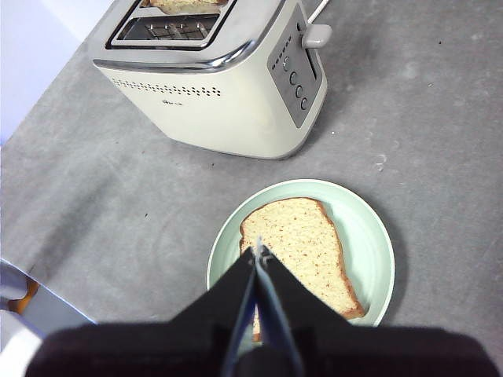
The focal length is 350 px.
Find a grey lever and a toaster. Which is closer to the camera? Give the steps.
Grey lever: pixel (317, 34), depth ≈ 37.0 cm
Toaster: pixel (228, 76), depth ≈ 33.5 cm
Compare the depths: 33.5 < 37.0
Closer to the camera: toaster
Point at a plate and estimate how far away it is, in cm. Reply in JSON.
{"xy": [369, 259], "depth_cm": 36.3}
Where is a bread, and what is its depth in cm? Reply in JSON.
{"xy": [295, 228], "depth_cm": 39.2}
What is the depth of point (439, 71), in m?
0.443
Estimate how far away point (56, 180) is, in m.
0.655
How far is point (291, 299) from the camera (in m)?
0.090
